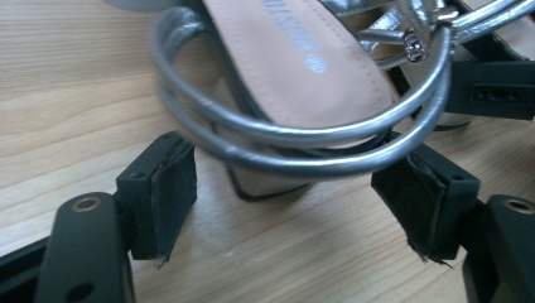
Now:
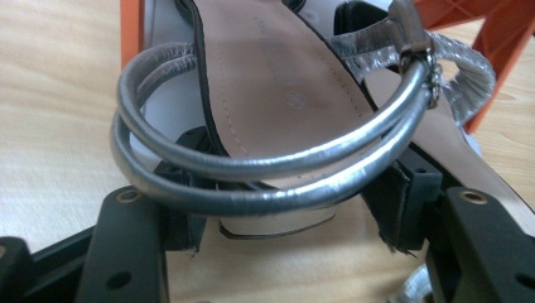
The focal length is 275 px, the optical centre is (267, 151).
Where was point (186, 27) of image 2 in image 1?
out of view
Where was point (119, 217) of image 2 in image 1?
on the gripper
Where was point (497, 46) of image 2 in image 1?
out of view
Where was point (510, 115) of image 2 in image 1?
out of view
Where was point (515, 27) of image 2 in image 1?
out of view
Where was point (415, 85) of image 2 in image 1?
moved
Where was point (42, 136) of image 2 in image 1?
out of view
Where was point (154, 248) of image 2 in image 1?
on the gripper
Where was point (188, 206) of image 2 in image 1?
on the gripper
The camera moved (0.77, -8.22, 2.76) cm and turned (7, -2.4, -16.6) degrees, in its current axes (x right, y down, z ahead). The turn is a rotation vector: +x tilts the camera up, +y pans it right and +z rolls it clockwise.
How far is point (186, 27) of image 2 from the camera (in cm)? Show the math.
In image 1: out of view, so can't triangulate
Depth by eye ~ 16.2 cm
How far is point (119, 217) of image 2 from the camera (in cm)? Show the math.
In image 1: it moves with the camera, so can't triangulate
Depth by eye ~ 6.4 cm
